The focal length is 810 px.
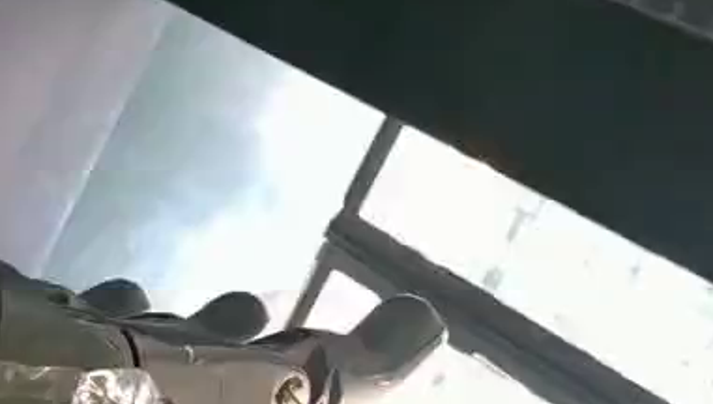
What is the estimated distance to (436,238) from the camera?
8.802ft

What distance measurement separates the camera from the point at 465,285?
2.65 m

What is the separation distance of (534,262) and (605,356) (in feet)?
1.06

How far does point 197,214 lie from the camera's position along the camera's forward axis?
45.3 cm

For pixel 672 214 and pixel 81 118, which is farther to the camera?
pixel 81 118

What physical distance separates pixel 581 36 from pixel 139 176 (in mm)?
221

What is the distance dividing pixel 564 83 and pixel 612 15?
0.068ft

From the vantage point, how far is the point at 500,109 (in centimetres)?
22.0

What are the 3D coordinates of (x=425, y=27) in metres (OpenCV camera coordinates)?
(0.019, -0.049, 0.228)

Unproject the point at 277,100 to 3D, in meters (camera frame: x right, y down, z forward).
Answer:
(-0.046, -0.059, 0.463)

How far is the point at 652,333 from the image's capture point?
2482 millimetres

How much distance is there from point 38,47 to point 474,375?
2487 millimetres

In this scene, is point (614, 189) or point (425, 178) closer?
point (614, 189)

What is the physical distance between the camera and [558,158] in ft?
0.70

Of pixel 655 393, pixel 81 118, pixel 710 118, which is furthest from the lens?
pixel 655 393

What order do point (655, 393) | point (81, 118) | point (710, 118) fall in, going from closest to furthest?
point (710, 118), point (81, 118), point (655, 393)

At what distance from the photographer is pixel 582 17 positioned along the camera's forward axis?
21.4 cm

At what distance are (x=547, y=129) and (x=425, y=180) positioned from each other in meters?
2.49

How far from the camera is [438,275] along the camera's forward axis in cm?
268.5

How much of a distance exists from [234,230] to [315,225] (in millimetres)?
135

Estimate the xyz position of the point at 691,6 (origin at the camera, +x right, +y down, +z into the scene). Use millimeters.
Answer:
(81, -48, 206)

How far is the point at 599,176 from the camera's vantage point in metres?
0.21
